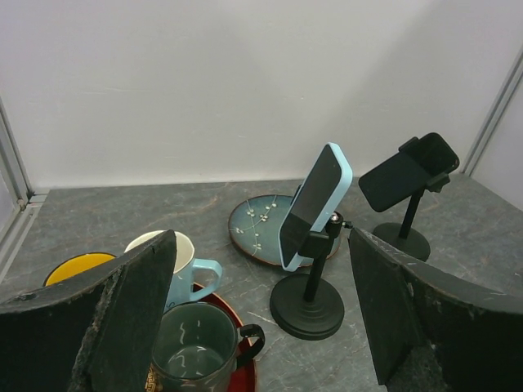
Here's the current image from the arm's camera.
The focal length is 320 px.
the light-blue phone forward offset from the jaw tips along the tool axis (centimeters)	14.4
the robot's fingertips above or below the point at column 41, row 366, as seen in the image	above
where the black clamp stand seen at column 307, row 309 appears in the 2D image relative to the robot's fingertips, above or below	below
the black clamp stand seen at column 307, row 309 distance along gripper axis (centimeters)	8.8
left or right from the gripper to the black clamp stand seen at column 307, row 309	right
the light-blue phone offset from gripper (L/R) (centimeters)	right by 6.4
